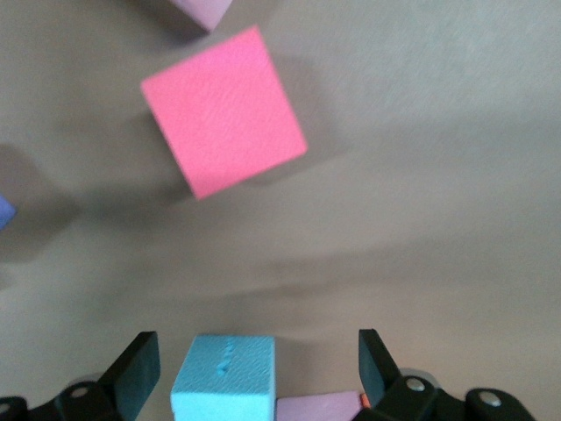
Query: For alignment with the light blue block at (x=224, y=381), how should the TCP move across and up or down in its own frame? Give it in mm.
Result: 24 millimetres to the left, 48 millimetres down
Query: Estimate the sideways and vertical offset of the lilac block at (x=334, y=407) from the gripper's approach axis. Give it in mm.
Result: 50 millimetres to the right, 95 millimetres down
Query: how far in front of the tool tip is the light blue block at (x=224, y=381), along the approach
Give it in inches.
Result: 1.4 inches
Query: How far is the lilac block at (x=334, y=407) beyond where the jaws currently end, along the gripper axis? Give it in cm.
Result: 7.6 centimetres
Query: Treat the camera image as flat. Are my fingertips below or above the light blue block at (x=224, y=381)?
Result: above
